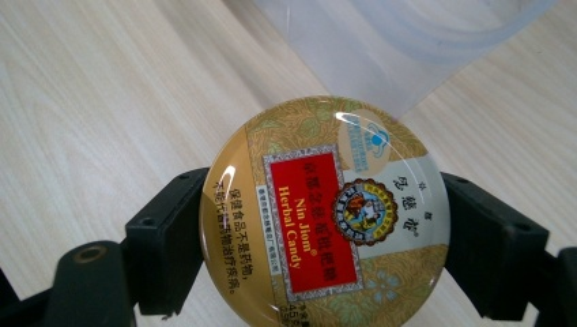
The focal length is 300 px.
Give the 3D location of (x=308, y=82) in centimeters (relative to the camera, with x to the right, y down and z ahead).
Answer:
(1.5, -5.8, 21.3)

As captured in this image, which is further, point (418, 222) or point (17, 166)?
point (17, 166)

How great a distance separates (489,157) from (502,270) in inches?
7.07

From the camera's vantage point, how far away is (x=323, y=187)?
70 mm

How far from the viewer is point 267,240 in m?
0.069

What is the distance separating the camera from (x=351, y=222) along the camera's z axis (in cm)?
6.9

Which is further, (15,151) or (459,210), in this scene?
(15,151)

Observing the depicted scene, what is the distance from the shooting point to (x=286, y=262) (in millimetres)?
69

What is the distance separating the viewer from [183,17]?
8.63 inches

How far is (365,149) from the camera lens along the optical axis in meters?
0.071

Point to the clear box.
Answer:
(408, 41)

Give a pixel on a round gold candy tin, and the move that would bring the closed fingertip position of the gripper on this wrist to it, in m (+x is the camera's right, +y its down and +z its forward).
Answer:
(324, 211), offset (0.000, 0.005, -0.043)

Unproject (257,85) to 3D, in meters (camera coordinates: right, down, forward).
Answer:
(-0.021, -0.056, 0.211)

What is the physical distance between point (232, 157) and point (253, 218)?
0.051ft

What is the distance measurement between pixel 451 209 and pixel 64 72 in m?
0.249

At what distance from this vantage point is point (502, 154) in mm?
210

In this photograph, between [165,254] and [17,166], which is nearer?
[165,254]

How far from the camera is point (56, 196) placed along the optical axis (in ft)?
0.619

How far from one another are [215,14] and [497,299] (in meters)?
0.234
